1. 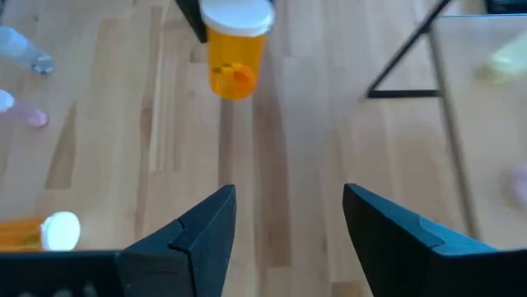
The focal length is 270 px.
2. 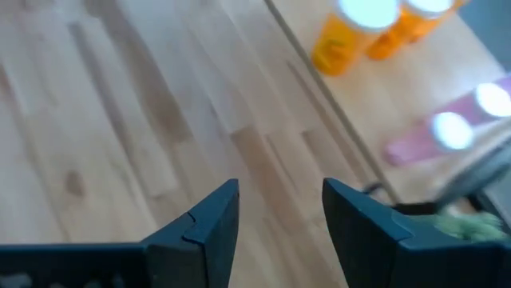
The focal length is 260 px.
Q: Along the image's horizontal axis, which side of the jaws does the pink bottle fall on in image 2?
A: Right.
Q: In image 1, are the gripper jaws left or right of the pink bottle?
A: Right.
